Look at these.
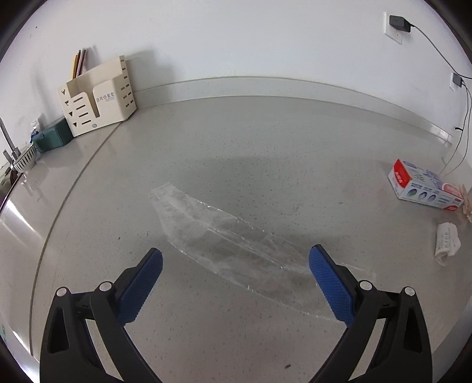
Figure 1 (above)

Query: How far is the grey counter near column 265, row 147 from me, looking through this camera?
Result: 257 millimetres
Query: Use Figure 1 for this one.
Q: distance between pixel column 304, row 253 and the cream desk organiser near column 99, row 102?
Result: 509 millimetres
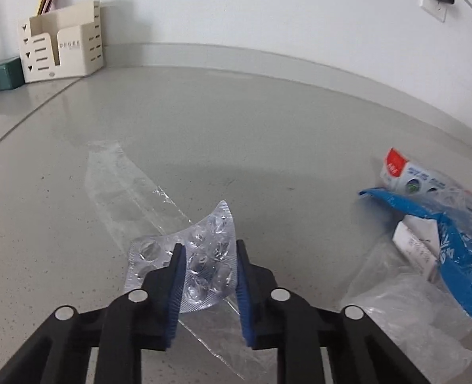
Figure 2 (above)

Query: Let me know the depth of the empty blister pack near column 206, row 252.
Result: 143 millimetres
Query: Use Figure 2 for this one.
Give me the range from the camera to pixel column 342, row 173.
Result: 262 millimetres
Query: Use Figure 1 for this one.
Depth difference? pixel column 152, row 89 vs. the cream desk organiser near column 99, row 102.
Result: 82 millimetres
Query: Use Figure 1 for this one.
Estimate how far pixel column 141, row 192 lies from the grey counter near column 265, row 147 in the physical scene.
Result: 182 millimetres
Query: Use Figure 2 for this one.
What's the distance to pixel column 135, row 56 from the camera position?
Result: 461 millimetres
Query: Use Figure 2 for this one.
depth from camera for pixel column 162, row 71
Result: 447 millimetres
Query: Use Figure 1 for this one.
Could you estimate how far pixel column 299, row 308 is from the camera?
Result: 116 millimetres
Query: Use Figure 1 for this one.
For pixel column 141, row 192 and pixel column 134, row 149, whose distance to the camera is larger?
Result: Pixel column 134, row 149
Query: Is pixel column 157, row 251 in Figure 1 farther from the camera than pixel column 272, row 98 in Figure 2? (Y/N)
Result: N
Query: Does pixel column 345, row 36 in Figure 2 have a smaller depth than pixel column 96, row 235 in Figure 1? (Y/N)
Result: N
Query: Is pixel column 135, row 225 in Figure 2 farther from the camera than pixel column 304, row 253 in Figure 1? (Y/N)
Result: Y
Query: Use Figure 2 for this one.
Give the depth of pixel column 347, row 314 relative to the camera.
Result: 68 millimetres
